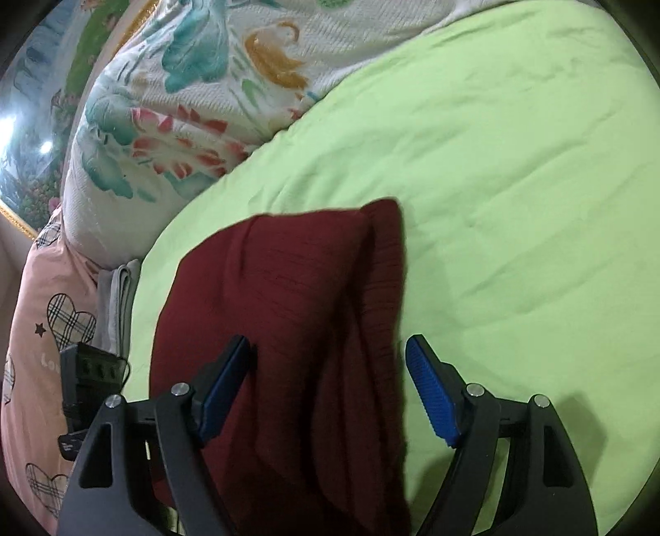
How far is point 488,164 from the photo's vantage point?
0.431 ft

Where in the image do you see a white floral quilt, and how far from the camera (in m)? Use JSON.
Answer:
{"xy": [186, 91], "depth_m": 0.285}

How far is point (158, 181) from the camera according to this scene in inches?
16.27

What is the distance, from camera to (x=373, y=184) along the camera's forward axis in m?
0.194

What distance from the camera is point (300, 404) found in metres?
0.109

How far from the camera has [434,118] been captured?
6.80 inches

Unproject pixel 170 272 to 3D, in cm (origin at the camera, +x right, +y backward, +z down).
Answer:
(-29.4, -42.1, 0.0)

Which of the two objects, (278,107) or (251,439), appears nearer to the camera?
(251,439)

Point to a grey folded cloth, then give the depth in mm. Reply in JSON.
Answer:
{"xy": [118, 305], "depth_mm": 517}

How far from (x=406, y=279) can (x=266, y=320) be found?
0.266ft

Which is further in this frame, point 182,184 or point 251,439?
point 182,184

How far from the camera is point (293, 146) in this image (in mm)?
302

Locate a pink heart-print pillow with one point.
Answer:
(45, 330)

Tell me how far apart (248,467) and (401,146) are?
0.242 metres

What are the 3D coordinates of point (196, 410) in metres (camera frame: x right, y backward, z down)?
(-0.041, -0.066, 0.045)

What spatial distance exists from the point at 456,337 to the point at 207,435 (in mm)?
113

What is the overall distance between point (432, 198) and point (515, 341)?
0.343 ft

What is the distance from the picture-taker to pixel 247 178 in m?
0.355

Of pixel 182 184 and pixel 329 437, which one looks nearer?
pixel 329 437

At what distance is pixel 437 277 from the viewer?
5.16 inches
